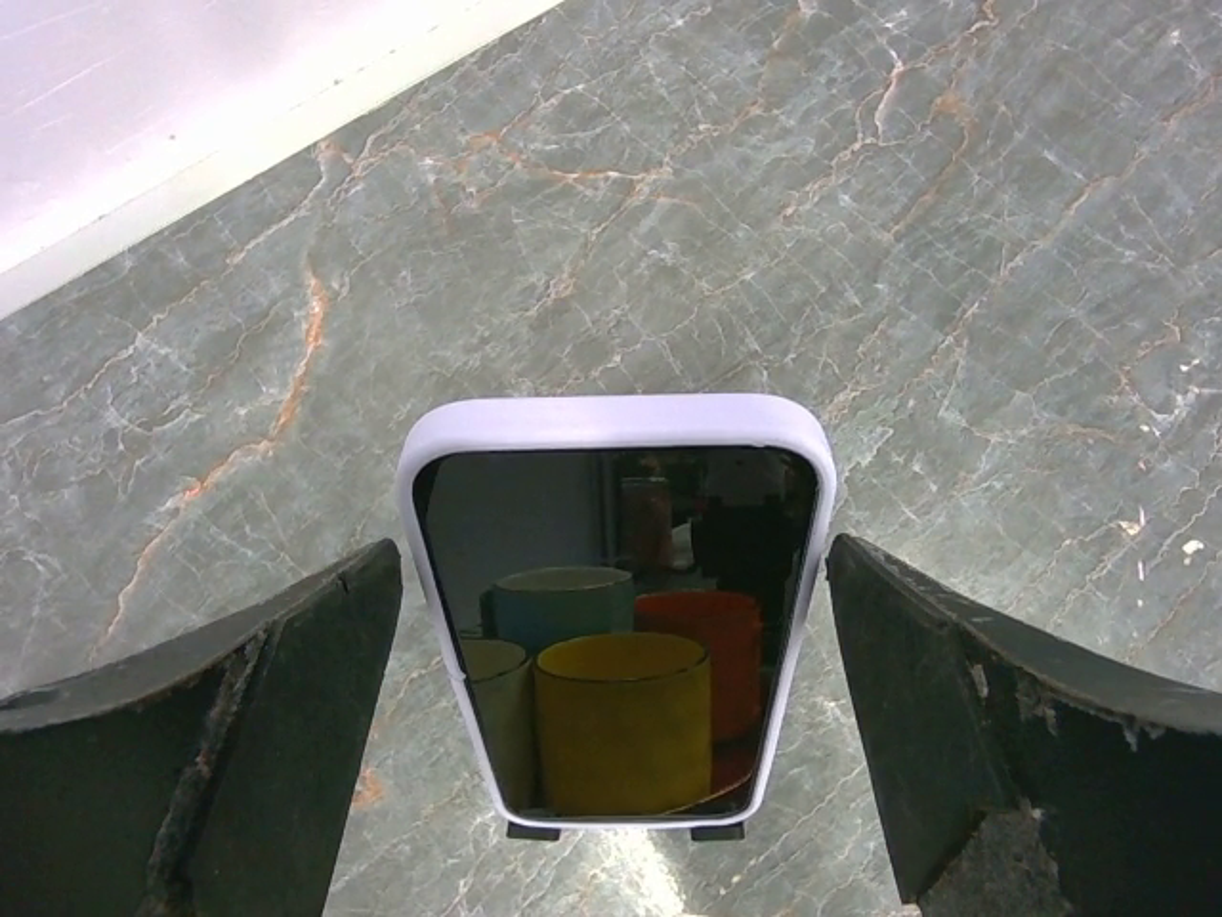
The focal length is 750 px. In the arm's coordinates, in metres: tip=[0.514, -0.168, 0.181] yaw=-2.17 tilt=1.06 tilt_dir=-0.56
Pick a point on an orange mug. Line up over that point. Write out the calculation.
Orange mug: at (715, 619)
Going straight down, the gripper lands at: (613, 555)
Gap right in the picture ≈ 0.020 m
Gap up in the picture ≈ -0.013 m
Picture right, in the arm's axes = (cos(yaw), sin(yaw)) = (cos(-2.17), sin(-2.17)) = (-0.564, -0.826)
Picture up, in the arm's axes = (-sin(yaw), cos(yaw)) = (0.826, -0.564)
Move = gap right · picture right + gap up · picture up = 0.020 · (-0.564, -0.826) + (-0.013) · (0.826, -0.564) = (-0.022, -0.009) m
New position = tip + move = (0.514, -0.168) + (-0.022, -0.009) = (0.492, -0.177) m
Length of the move = √((-0.022)² + (-0.009)²) = 0.024 m
Lined up to begin with (within 0.02 m)? 0.024 ≥ 0.02, so no
